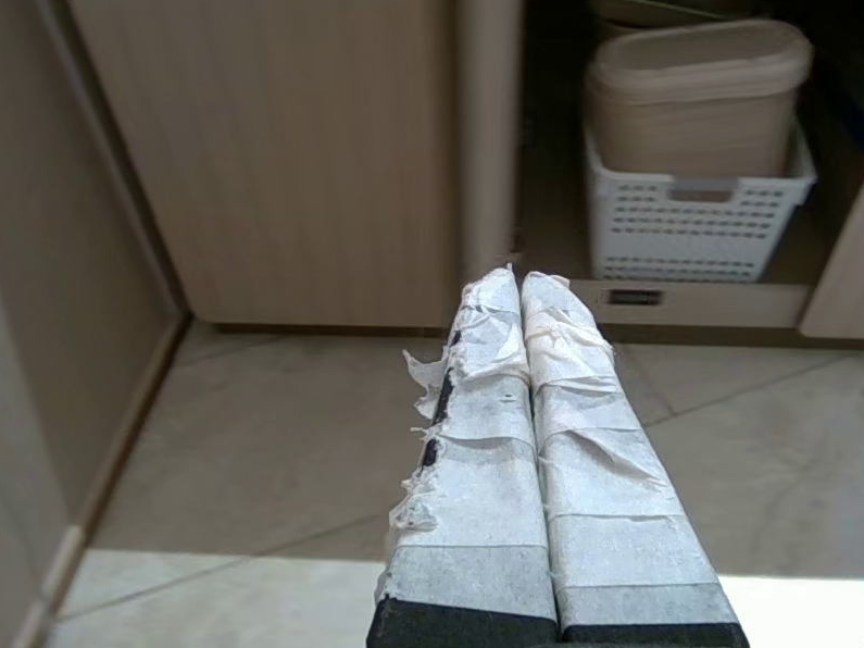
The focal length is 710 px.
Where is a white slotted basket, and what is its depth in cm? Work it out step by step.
Position in the image: (683, 229)
Edges: (589, 206), (799, 205)
Size in pixels = √((799 − 589)² + (206 − 205)²) = 210 px
Actual size ≈ 25.0 cm
Distance from the camera = focal length × actual size / size in pixels = 710 × 25.0 / 210 = 84.5 cm
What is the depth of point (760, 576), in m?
0.77
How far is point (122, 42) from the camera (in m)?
0.71
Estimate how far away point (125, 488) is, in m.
0.87
